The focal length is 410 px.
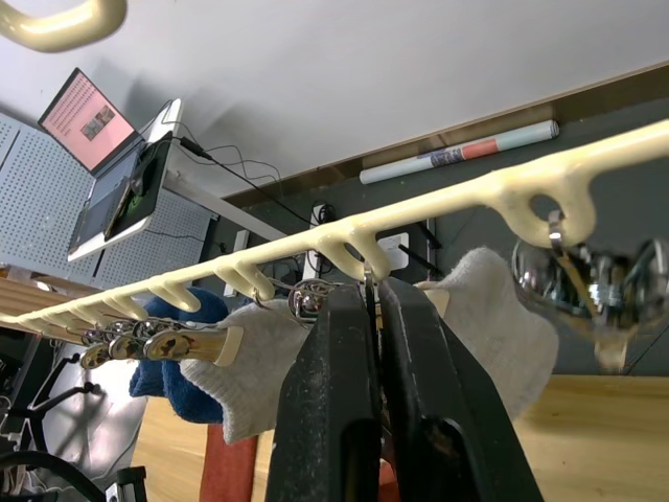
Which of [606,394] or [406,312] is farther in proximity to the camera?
[606,394]

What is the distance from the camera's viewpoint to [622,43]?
847 millimetres

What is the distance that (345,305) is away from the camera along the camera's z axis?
81 mm

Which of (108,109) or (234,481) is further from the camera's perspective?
(108,109)

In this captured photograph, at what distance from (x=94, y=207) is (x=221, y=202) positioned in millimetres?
415

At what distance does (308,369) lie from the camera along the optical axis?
6.8cm

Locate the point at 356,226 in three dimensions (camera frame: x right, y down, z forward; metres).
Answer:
(0.005, -0.005, 0.096)

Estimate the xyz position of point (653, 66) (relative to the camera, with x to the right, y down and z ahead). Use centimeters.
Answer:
(68.2, -38.7, 86.4)

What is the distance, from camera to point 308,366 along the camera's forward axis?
0.069 meters

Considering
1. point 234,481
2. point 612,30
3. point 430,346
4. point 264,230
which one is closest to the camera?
point 430,346

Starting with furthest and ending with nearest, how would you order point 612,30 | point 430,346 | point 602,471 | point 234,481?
point 612,30 > point 234,481 > point 602,471 > point 430,346

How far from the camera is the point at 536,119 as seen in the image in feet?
3.446

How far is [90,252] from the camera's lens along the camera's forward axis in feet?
3.654

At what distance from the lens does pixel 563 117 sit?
102.7 centimetres

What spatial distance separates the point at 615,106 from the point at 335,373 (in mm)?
1177

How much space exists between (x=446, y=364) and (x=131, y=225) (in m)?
1.079

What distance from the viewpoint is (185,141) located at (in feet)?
3.341

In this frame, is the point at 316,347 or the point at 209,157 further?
the point at 209,157

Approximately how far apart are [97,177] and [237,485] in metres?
1.216

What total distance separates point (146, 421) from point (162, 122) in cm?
79.3

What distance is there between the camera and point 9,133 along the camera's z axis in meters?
1.334

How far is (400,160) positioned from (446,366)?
1.257 meters

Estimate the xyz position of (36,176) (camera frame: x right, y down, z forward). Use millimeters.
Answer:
(-1024, -243, 1378)
